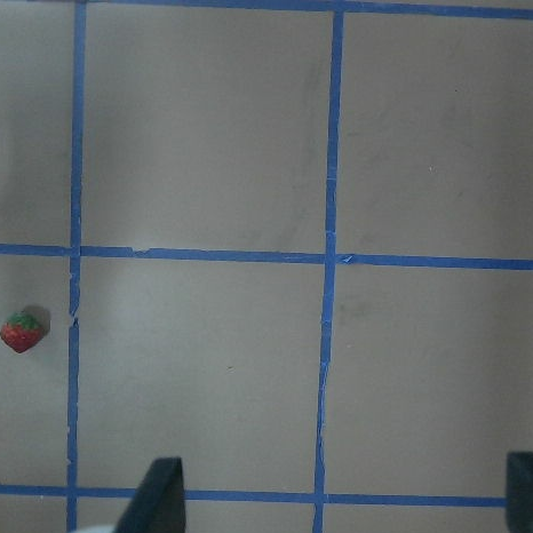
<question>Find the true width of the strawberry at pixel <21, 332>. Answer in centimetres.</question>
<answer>Approx. 3.2 cm</answer>
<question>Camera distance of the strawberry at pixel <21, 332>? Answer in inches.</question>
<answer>Approx. 18.9 in</answer>
